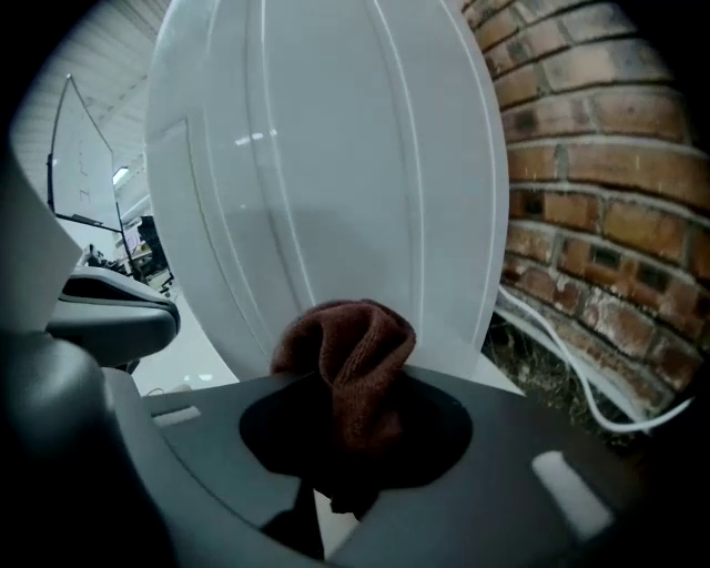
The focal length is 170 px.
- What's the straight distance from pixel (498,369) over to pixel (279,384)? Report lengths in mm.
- 417 millimetres
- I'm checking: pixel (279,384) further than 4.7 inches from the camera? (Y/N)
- N
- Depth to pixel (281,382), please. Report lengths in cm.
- 6.0 centimetres
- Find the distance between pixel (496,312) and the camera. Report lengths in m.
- 0.271 metres
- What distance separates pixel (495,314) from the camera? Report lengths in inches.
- 10.8 inches
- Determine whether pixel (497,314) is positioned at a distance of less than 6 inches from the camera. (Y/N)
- N
